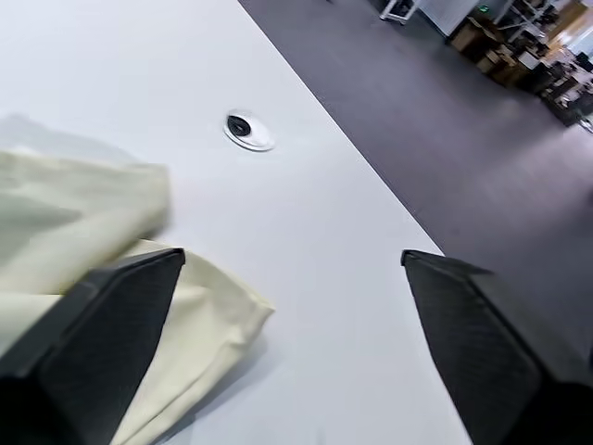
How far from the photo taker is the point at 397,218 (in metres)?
0.328

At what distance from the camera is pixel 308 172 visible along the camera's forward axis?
0.298 m

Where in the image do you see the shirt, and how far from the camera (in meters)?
(83, 203), 0.178 meters

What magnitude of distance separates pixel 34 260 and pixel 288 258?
0.157m

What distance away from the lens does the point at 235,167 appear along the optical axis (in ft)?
0.835

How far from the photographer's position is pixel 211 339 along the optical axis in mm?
172

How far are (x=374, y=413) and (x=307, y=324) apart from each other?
77mm

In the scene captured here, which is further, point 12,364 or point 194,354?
point 194,354

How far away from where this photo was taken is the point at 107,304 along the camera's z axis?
0.202ft

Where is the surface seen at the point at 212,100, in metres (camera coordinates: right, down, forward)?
(-0.085, -0.139, 0.285)

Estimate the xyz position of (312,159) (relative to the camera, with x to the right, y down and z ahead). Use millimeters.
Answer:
(18, -86, 312)

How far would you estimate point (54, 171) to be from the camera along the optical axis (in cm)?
18.0

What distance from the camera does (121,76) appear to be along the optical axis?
24.7 centimetres

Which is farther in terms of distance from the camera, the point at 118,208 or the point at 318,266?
the point at 318,266

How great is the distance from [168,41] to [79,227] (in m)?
0.241

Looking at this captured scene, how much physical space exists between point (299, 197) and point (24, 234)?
19.9cm

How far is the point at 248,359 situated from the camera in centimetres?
17.9

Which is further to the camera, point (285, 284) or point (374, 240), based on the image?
point (374, 240)
